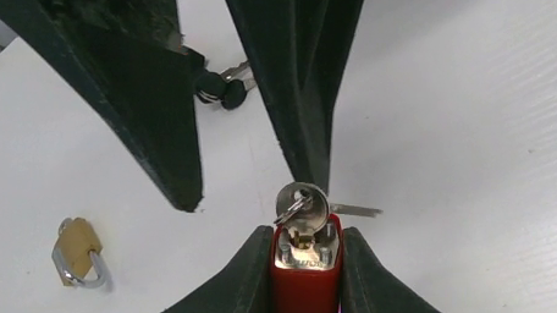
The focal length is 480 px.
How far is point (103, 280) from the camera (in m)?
0.390
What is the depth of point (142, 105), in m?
0.141
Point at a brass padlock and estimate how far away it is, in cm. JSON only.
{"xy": [77, 250], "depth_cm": 41.2}
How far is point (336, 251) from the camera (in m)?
0.123
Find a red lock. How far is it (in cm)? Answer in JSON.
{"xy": [305, 285], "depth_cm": 11.6}
